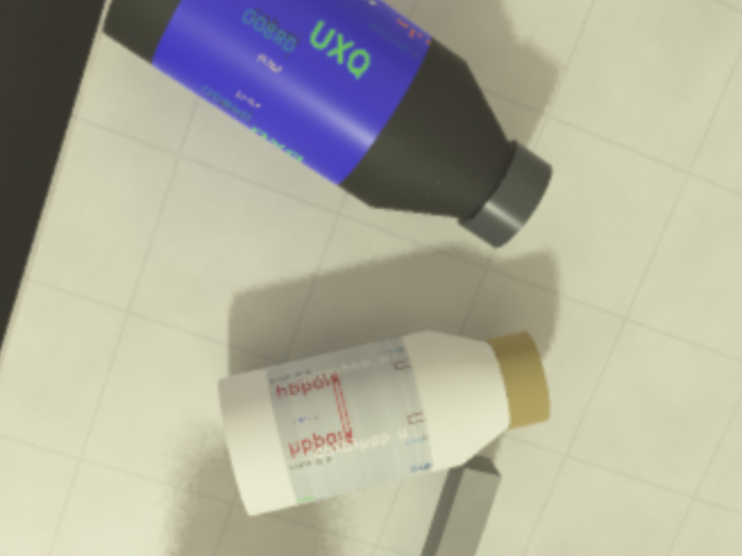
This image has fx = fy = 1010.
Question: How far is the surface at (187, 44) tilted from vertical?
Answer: 53°

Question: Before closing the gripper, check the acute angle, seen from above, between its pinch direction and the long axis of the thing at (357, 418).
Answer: 11°

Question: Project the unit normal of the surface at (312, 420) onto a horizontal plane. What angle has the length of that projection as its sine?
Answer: 25°

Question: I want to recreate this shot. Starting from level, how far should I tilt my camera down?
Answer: 78°

